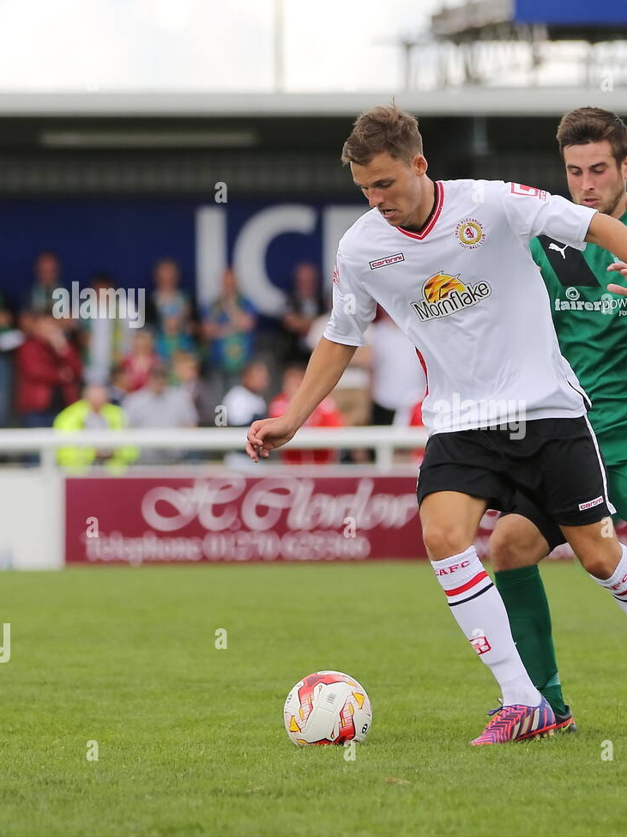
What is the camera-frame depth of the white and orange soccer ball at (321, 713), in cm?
622.7
